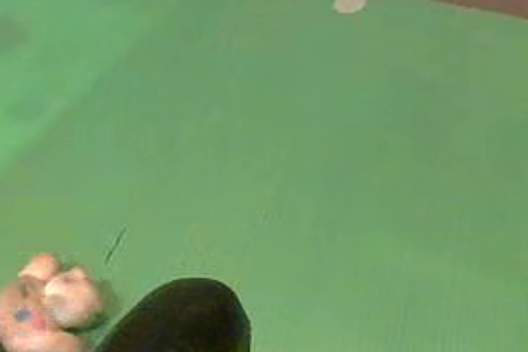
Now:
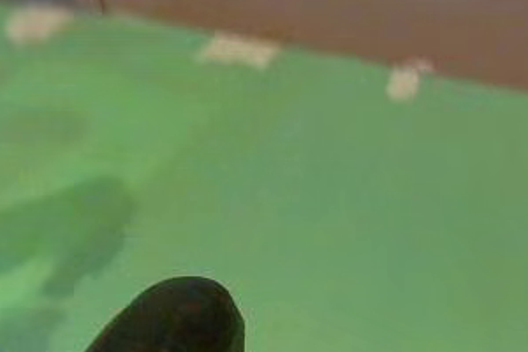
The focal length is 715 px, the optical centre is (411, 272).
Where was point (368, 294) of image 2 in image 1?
[308, 200]
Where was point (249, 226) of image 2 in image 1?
[189, 134]
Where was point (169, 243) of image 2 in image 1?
[107, 150]
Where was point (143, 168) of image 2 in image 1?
[80, 77]
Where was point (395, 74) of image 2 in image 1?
out of view
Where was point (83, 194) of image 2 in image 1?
[18, 102]
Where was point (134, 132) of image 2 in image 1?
[71, 42]
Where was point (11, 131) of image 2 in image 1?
out of view
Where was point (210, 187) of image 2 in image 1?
[150, 96]
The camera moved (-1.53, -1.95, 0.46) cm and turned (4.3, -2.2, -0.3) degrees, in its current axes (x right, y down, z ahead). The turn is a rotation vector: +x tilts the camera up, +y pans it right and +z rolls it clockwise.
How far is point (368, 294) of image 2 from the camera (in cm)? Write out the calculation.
Same point in image 1: (308, 200)
Lens distortion: small
Corrected for the turn = (308, 200) rotated by (-4.3, 2.2, 0.3) degrees = (337, 254)
Disparity in y = 254 − 294 = -40 px
Pixels from centre = 254 − 272 = -18 px
Depth = (focal length × move down − pixels from centre × move ahead) / disparity = (715 × (-1.95) − (-18) × 0.46) / (-40) = (-1394.25 − (-8.28)) / (-40) = -1385.97 / (-40) = 34.6 cm
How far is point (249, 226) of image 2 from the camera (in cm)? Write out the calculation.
Same point in image 1: (189, 134)
Lens distortion: small
Corrected for the turn = (189, 134) rotated by (-4.3, 2.2, 0.3) degrees = (222, 189)
Disparity in y = 189 − 226 = -37 px
Pixels from centre = 189 − 272 = -83 px
Depth = (focal length × move down − pixels from centre × move ahead) / disparity = (715 × (-1.95) − (-83) × 0.46) / (-37) = (-1394.25 − (-38.18)) / (-37) = -1356.07 / (-37) = 36.7 cm
